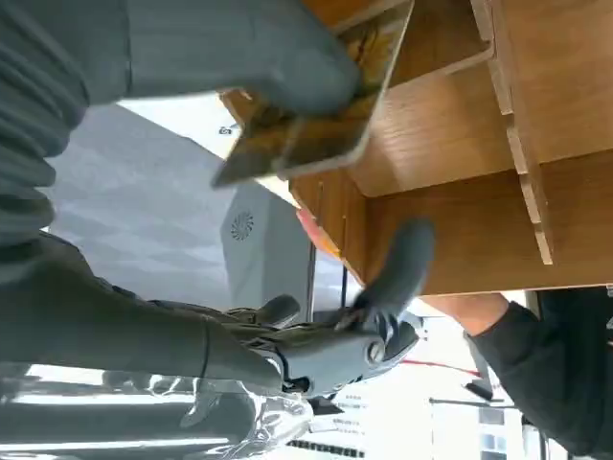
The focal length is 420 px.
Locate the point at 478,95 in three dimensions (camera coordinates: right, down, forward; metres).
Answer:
(0.075, -0.059, 0.176)

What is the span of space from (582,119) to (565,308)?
2.126 ft

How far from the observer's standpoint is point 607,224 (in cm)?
16.8

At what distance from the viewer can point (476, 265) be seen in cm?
19.5

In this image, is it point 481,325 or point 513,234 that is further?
point 481,325

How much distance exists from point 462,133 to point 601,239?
3.00 inches

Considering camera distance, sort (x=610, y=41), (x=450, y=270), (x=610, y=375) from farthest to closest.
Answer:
(x=610, y=375)
(x=450, y=270)
(x=610, y=41)

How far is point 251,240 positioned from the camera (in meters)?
1.25

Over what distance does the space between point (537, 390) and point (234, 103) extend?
70.0 centimetres

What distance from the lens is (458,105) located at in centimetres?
18.3

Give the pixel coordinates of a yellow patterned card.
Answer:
(306, 134)

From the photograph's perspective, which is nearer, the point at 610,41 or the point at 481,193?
the point at 610,41

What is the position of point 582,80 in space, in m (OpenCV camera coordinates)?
(0.110, -0.060, 0.158)

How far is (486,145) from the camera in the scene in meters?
0.20

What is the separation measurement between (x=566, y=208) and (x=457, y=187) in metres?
0.05

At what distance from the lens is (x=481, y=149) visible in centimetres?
19.8

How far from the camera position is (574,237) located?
0.573 feet

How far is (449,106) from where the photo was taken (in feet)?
0.60
